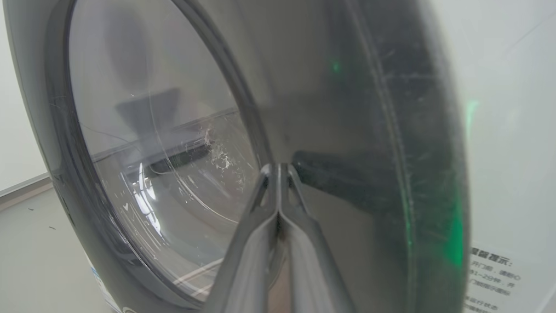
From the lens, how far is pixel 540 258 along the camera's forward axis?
116 mm

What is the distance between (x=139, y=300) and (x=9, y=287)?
56.3cm

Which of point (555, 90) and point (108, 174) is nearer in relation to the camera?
point (555, 90)

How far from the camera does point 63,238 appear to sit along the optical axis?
27.92 inches

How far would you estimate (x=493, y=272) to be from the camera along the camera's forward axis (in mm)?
128

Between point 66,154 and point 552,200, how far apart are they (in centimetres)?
39.9

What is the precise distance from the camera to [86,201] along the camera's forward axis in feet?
1.010

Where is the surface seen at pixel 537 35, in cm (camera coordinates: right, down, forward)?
(8.8, -4.1, 8.9)

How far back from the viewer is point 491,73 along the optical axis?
0.100 meters

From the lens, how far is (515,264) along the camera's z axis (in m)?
0.123

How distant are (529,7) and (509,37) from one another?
10mm

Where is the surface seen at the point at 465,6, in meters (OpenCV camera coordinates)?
(0.068, -0.054, 0.096)

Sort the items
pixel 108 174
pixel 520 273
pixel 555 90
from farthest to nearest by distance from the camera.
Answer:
pixel 108 174
pixel 520 273
pixel 555 90

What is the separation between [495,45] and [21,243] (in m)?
1.004

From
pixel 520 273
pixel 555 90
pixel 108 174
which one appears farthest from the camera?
pixel 108 174

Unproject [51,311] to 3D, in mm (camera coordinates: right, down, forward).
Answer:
(-475, 326, 537)

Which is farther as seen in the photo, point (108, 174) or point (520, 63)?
point (108, 174)

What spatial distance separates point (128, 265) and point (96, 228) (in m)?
0.062

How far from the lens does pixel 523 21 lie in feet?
0.293

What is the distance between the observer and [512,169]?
4.28 inches

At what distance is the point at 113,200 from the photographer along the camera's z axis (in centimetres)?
31.2

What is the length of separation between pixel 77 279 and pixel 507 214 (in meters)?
0.799

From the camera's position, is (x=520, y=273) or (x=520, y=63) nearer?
(x=520, y=63)
